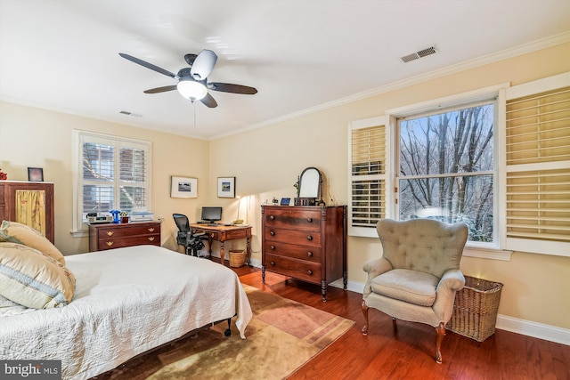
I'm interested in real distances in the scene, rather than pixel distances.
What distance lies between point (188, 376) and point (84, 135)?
416cm

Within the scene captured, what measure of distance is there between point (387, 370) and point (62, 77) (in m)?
4.38

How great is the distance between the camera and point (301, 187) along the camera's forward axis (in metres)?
4.01

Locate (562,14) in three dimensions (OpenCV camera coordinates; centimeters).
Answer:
(215, -136, 198)

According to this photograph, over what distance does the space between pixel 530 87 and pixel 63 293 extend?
3.98 metres

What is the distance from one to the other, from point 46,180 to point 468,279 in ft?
18.5

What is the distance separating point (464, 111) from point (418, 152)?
631 mm

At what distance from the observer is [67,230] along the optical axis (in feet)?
13.1

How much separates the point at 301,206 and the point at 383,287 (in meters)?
1.51

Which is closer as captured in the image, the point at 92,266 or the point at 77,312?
the point at 77,312

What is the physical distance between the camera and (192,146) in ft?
18.5

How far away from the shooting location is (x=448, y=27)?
211 cm

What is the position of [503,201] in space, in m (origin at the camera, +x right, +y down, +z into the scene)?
(2.11, 0.11, 2.46)

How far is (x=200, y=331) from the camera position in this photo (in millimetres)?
2203

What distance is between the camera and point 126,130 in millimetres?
4652

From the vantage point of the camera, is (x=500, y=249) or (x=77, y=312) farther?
(x=500, y=249)

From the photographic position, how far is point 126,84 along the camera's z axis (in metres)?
3.15

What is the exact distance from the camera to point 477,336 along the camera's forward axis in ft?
7.52

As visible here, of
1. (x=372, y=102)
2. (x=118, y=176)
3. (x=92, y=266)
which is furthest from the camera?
(x=118, y=176)

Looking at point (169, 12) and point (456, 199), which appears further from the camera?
point (456, 199)

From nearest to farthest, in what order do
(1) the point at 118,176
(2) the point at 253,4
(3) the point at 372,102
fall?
(2) the point at 253,4, (3) the point at 372,102, (1) the point at 118,176

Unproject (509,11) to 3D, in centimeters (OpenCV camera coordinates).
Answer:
(170, -135, 193)

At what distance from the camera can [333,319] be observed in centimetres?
270
